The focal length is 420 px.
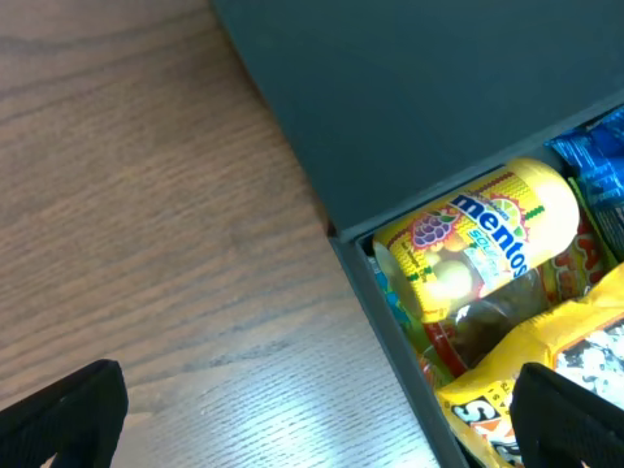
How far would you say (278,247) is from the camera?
0.260m

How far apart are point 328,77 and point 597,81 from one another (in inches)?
4.91

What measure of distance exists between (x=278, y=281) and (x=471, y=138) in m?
0.137

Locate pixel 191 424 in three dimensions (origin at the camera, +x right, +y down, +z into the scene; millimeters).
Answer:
(-74, 118, 260)

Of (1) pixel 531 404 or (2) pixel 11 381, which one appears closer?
(1) pixel 531 404

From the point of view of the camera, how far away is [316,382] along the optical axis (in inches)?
10.35

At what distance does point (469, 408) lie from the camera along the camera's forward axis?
21.2 centimetres

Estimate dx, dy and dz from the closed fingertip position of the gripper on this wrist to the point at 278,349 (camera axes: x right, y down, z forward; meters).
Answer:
(-0.020, 0.037, 0.166)

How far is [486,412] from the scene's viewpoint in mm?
210

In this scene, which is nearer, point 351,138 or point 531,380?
point 531,380

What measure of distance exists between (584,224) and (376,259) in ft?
0.435

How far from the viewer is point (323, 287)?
0.262 m

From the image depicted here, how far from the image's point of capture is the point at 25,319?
0.832ft

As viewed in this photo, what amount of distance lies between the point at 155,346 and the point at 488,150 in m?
0.216

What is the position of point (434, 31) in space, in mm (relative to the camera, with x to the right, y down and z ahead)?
(63, -104, 215)

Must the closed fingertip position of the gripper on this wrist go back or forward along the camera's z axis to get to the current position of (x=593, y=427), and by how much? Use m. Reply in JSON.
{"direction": "back", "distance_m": 0.028}

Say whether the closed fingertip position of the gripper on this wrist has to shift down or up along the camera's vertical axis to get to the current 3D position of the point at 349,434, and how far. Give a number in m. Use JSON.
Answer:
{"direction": "down", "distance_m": 0.093}

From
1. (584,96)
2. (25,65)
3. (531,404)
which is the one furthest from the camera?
(25,65)

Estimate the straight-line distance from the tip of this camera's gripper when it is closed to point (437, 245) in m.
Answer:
0.117

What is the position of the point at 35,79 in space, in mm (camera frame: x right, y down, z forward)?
(-165, -92, 252)

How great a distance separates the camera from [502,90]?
0.196m

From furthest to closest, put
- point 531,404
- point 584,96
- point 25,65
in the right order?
point 25,65, point 584,96, point 531,404

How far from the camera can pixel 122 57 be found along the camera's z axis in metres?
0.254

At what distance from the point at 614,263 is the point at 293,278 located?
189mm

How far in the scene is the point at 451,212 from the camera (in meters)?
0.199

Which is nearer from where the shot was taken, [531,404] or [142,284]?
[531,404]

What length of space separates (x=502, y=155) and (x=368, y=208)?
0.212 ft
